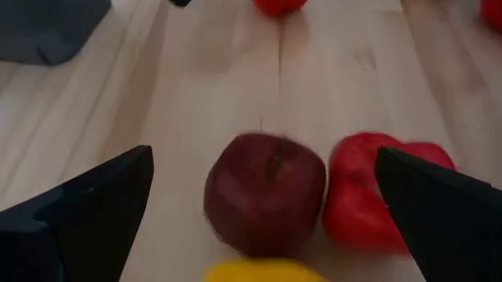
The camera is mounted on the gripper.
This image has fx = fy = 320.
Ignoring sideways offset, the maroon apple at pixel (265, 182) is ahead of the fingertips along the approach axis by 1.4 inches.
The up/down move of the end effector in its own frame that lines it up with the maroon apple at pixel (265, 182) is 1.2 inches down.
